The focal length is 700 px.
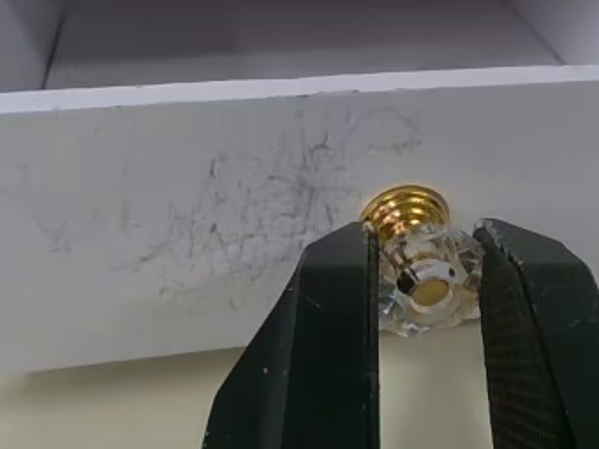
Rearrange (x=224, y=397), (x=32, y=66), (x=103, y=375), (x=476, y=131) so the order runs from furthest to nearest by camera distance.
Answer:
(x=32, y=66) > (x=103, y=375) > (x=476, y=131) > (x=224, y=397)

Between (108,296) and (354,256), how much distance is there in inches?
1.56

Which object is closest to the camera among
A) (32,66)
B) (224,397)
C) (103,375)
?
(224,397)

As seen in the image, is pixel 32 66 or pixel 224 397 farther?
pixel 32 66

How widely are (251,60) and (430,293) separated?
0.096 metres

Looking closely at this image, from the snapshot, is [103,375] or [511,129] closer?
[511,129]

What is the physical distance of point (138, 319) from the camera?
4.32 inches

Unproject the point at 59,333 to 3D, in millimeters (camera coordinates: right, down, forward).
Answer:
(-36, 16, 109)

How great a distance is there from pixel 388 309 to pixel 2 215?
0.173 ft

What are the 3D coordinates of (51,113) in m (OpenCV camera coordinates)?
(-0.030, -0.014, 0.087)

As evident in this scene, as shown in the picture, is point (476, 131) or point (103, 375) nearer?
point (476, 131)

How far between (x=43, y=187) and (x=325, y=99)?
0.038m

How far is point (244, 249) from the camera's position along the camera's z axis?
0.340 ft

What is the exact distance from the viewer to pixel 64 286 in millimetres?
103

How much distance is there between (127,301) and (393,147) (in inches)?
1.81

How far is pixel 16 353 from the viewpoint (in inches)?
4.35

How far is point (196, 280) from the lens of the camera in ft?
0.349

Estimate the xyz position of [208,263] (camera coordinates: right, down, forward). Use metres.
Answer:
(-0.013, 0.005, 0.105)

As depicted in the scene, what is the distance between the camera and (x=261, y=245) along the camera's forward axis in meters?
0.104

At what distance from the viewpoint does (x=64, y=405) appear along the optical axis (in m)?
0.117

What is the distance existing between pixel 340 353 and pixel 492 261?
0.031m

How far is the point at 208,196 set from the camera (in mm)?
97

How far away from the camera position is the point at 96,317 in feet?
0.356
